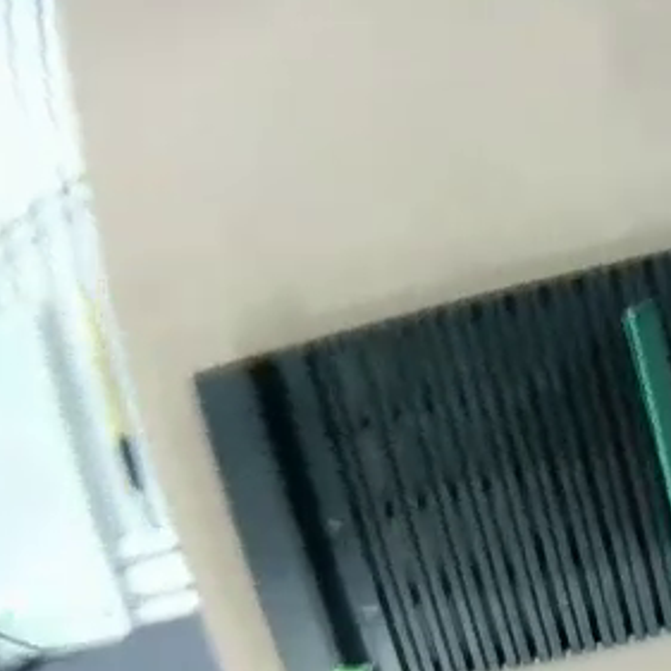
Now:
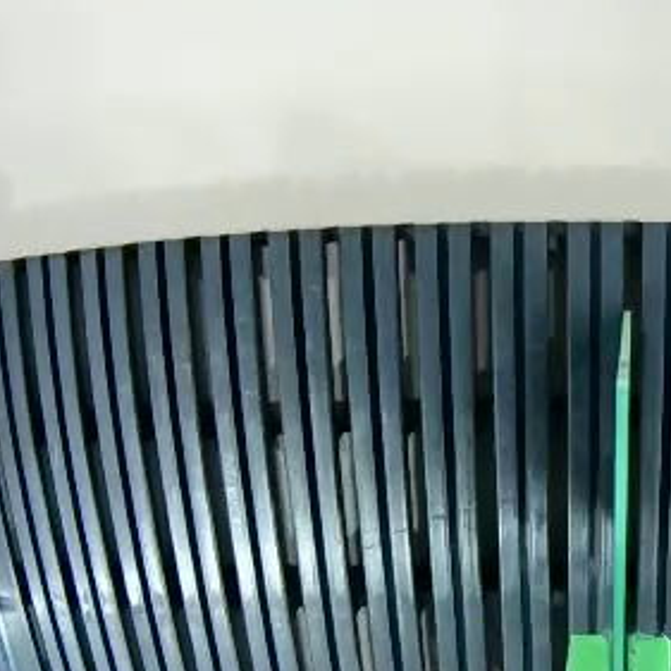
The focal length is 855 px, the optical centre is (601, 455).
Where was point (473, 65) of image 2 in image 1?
[529, 209]
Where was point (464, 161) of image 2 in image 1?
[538, 256]
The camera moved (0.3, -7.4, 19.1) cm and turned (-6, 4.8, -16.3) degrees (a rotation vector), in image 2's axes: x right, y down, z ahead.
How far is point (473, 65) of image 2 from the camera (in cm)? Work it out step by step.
Same point in image 1: (529, 209)
Lens distortion: too large to triangulate
Depth by eye ≈ 18.0 cm
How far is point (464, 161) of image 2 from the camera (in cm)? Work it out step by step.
Same point in image 1: (538, 256)
Lens distortion: too large to triangulate
Depth by eye ≈ 18.6 cm
